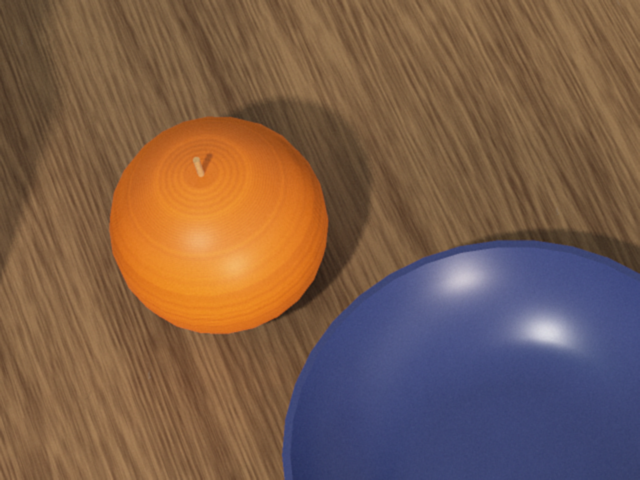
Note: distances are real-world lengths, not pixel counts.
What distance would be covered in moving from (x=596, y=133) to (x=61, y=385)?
0.237m

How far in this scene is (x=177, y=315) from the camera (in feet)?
2.820

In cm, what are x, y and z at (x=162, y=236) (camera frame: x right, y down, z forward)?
(-5.8, -0.1, 84.2)

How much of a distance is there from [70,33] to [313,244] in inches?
7.24

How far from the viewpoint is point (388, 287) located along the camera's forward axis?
0.863m

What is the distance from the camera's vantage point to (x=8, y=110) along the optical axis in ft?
3.164

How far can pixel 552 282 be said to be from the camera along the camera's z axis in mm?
866

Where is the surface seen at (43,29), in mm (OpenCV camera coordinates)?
(-119, -91, 983)

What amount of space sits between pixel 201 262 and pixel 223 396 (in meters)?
0.070

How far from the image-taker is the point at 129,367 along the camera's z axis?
89.7cm

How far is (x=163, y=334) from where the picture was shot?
902 mm

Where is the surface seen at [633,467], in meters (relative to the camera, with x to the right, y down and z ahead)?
(0.116, 0.084, 0.844)

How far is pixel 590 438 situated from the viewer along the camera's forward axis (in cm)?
85.2

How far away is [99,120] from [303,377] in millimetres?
171

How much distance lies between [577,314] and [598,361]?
1.9 cm

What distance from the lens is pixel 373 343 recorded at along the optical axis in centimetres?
86.5

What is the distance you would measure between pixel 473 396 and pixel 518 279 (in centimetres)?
4.8

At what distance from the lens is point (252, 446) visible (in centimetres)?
87.3
